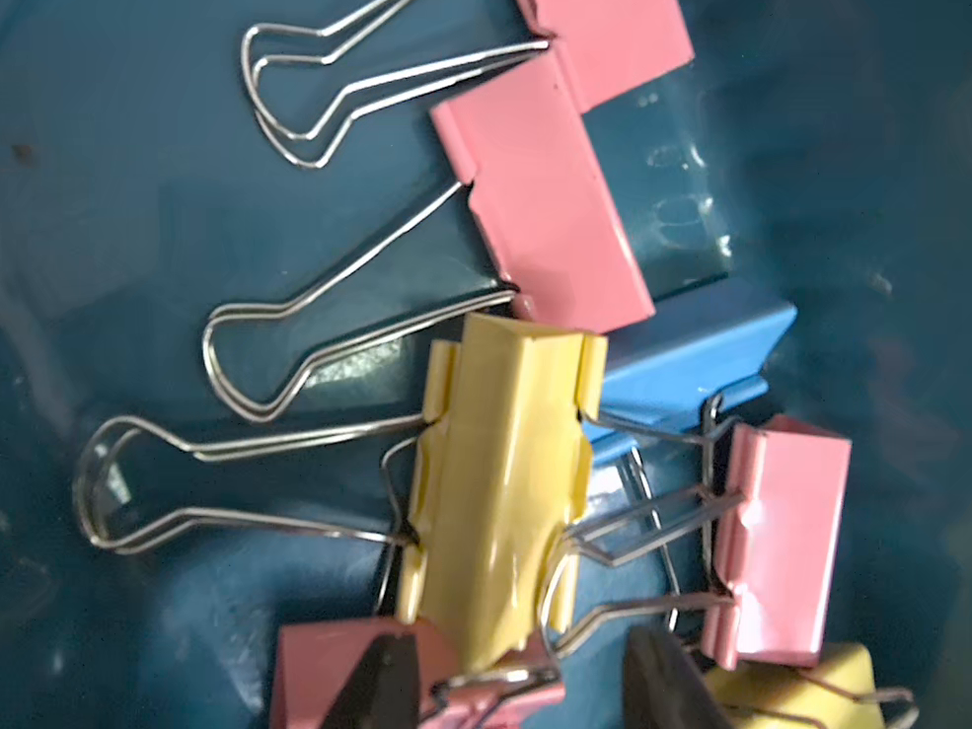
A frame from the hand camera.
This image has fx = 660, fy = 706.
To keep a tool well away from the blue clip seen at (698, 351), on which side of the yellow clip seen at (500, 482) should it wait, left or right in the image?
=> left
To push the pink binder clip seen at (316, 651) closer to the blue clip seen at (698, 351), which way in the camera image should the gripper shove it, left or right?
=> right
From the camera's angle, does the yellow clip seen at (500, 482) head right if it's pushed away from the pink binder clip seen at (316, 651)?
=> yes
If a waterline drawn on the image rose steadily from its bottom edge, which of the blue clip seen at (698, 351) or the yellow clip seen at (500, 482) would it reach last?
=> the blue clip
